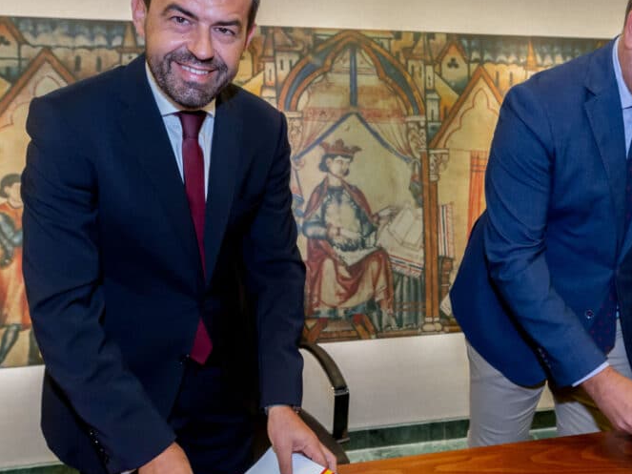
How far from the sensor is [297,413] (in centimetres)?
152

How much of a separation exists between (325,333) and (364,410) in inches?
19.9

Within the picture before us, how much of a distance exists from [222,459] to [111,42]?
2.37 m

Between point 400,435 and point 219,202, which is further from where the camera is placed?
point 400,435

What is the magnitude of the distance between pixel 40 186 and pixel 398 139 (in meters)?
2.64

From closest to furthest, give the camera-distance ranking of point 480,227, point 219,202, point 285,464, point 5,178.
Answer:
point 285,464
point 219,202
point 480,227
point 5,178

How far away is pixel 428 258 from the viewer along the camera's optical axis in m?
3.89

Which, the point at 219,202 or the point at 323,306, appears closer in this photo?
the point at 219,202

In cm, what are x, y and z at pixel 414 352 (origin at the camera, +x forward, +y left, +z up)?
(399, -54, -64)

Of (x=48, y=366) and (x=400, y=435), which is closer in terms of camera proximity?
(x=48, y=366)

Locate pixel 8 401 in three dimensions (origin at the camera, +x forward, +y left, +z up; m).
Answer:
(3.65, 1.45, -0.78)

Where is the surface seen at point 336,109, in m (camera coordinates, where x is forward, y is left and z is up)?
(3.77, -0.11, 0.65)

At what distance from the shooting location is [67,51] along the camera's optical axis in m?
3.56

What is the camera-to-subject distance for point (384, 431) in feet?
13.0

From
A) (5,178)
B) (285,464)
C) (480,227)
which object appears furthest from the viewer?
(5,178)

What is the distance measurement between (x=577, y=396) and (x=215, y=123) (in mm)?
1158

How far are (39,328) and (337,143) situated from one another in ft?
8.49

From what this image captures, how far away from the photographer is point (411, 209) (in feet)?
12.6

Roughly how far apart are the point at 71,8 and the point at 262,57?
0.92 metres

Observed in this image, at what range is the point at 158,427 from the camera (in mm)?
1252

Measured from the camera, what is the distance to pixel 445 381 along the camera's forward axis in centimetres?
403

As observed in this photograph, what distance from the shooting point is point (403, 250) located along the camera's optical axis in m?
3.86

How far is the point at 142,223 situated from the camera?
1.50 meters
